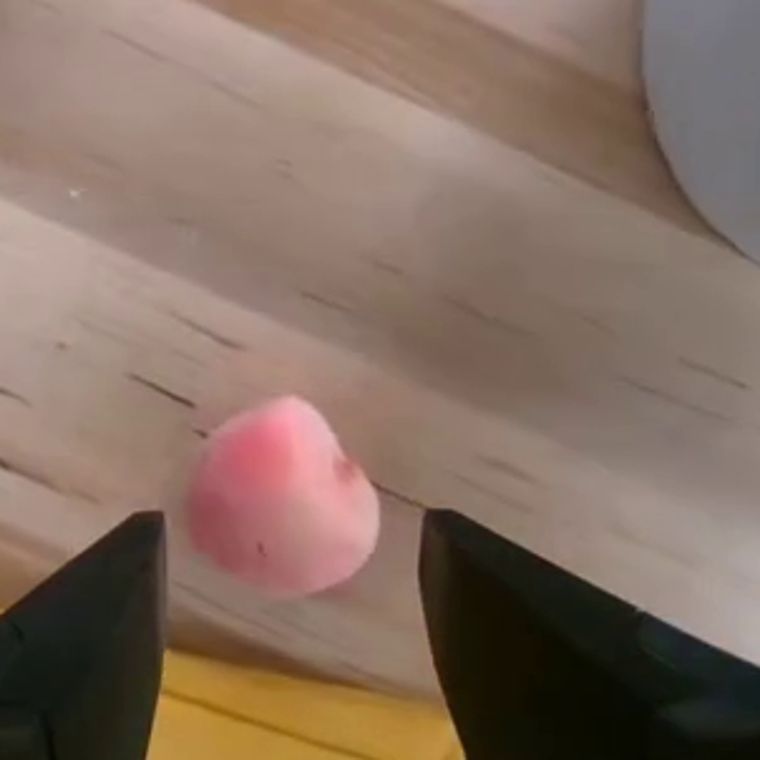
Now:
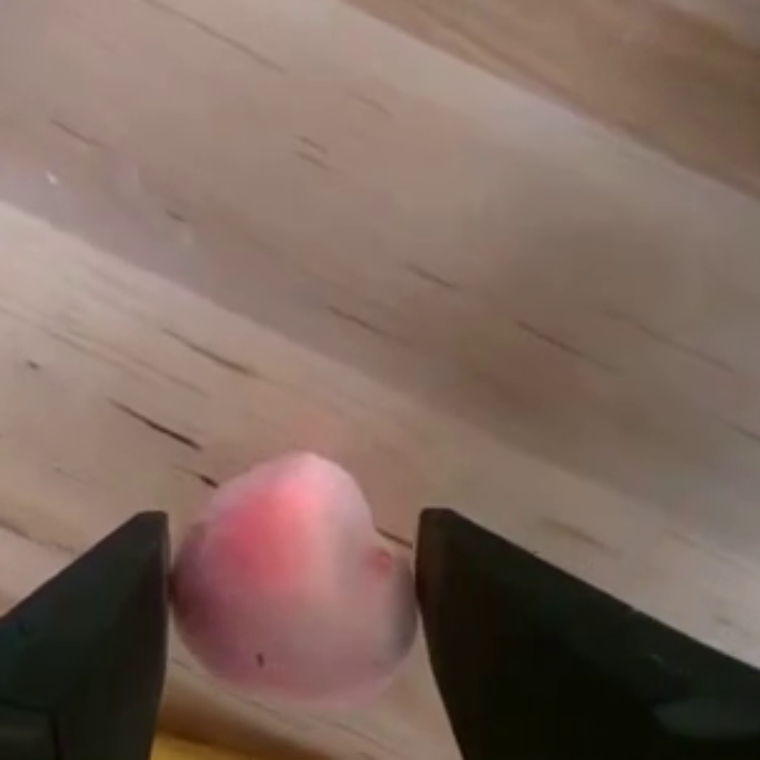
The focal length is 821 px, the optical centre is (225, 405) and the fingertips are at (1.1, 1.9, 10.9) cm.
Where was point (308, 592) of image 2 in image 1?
[297, 502]
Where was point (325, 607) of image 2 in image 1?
[311, 513]
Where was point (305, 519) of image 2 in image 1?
[289, 443]
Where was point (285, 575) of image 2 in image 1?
[279, 490]
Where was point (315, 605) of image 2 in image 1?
[303, 512]
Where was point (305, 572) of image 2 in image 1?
[294, 487]
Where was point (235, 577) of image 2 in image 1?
[239, 495]
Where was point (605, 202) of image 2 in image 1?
[508, 204]
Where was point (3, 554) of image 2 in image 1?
[35, 505]
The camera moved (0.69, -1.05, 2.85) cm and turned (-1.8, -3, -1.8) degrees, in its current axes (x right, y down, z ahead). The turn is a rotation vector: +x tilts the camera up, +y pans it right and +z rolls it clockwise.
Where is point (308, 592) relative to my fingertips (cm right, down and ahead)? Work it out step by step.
Match in image 1: (297, 502)
Lens distortion: small
With the camera's turn undone = (297, 502) rotated by (1.8, 3, 1.8) degrees = (338, 479)
Disparity in y = 479 - 592 = -113 px
Pixels from centre = 479 - 405 = 74 px
Depth = (focal length · move down - pixels from centre · move ahead) / disparity = (821 · (-1.05) - 74 · 2.85) / (-113) = (-862.05 - 210.9) / (-113) = -1072.95 / (-113) = 9.5 cm
Right of the camera = (x - centre x) · depth / focal length = (308 - 225) · 9.5 / 821 = 1.0 cm
Down from the camera = (y - centre y) · depth / focal length = (592 - 405) · 9.5 / 821 = 2.2 cm
From the fingertips = (right, down, depth) - fingertips = (1.0, 2.2, 9.5) - (1.1, 1.9, 10.9) = (-0.1, 0.3, -1.4) cm
Would closing now pinch that exact spot? yes
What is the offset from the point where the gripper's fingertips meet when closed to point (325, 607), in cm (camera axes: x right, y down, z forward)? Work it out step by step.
Match in image 1: (311, 513)
Lens distortion: small
With the camera's turn undone = (311, 513) rotated by (1.8, 3, 1.8) degrees = (351, 491)
Disparity in y = 491 - 607 = -116 px
Pixels from centre = 491 - 405 = 86 px
Depth = (focal length · move down - pixels from centre · move ahead) / disparity = (821 · (-1.05) - 86 · 2.85) / (-116) = (-862.05 - 245.1) / (-116) = -1107.15 / (-116) = 9.5 cm
Right of the camera = (x - centre x) · depth / focal length = (325 - 225) · 9.5 / 821 = 1.2 cm
Down from the camera = (y - centre y) · depth / focal length = (607 - 405) · 9.5 / 821 = 2.3 cm
From the fingertips = (right, down, depth) - fingertips = (1.2, 2.3, 9.5) - (1.1, 1.9, 10.9) = (0.1, 0.4, -1.4) cm
Would closing now pinch that exact spot? yes
